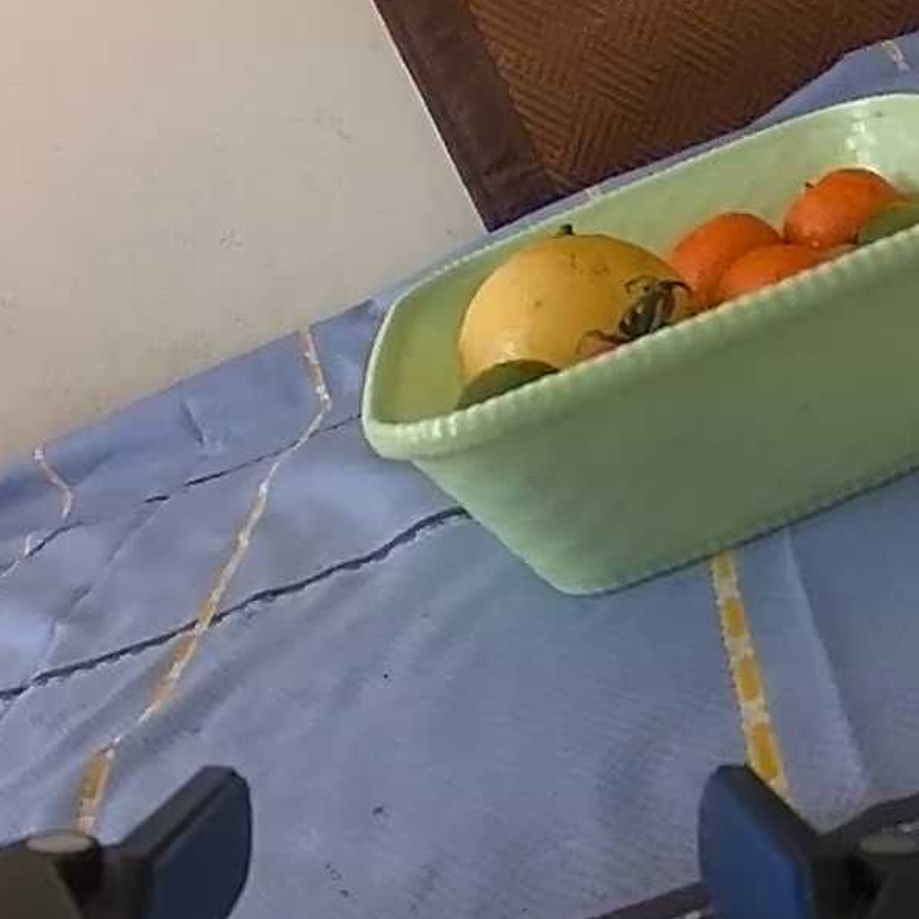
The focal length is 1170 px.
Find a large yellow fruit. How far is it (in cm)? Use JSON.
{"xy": [568, 300], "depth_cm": 27.0}
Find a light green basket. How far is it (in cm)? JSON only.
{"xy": [776, 406], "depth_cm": 22.4}
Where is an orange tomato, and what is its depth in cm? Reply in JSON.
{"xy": [827, 216], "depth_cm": 32.4}
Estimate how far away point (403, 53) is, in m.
0.50
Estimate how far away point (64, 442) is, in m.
0.59
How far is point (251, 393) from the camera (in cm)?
55.9
